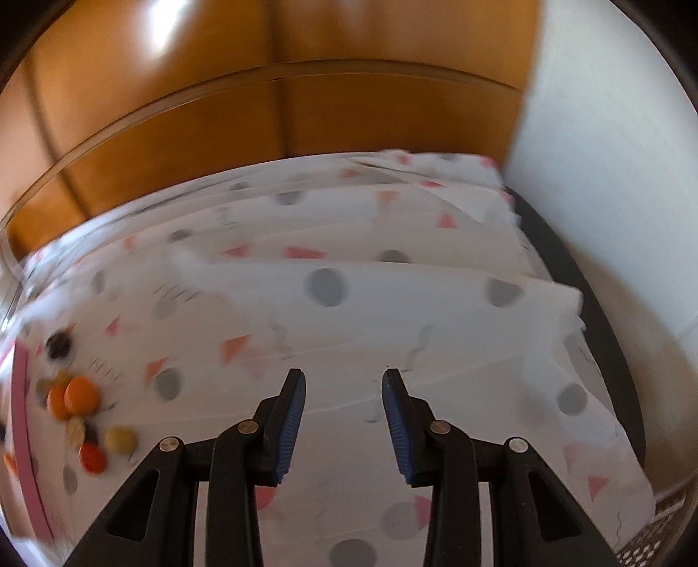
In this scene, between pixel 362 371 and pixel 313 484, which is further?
pixel 362 371

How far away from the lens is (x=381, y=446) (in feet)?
0.546

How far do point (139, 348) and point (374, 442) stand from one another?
0.232m

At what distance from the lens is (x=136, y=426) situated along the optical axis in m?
0.164

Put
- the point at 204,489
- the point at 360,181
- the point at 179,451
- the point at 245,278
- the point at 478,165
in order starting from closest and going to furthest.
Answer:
the point at 179,451 → the point at 204,489 → the point at 245,278 → the point at 478,165 → the point at 360,181

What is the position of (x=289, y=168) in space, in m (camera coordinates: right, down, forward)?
(-0.075, -0.188, 0.334)

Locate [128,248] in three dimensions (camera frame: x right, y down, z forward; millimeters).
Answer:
(-263, -68, 245)

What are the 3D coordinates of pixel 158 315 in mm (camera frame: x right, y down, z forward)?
(-188, 11, 228)

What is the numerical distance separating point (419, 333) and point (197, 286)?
8.46 inches

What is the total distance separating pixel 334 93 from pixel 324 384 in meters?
0.339

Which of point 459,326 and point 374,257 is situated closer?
point 459,326

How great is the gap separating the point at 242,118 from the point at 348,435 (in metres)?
0.375

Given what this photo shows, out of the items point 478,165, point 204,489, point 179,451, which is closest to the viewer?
point 179,451

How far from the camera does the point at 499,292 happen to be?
6.92 inches

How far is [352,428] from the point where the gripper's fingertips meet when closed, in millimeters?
68

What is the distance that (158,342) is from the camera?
21.1 cm

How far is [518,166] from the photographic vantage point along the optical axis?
0.368 meters

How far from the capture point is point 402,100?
0.931 ft

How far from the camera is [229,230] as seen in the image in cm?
26.2

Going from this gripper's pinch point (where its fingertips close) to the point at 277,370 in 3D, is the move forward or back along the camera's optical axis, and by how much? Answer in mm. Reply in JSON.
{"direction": "forward", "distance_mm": 68}

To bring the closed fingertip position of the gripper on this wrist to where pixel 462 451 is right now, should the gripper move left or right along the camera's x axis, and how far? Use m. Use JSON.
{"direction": "right", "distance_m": 0.032}

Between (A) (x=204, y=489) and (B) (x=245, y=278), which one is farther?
(B) (x=245, y=278)

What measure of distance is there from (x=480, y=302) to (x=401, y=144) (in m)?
0.287

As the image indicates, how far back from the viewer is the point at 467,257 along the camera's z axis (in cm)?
25.9

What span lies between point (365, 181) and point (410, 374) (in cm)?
24.8

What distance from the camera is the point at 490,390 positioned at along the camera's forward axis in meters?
0.183

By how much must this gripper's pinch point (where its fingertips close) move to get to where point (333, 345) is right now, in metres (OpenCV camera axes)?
(-0.009, -0.004, 0.078)
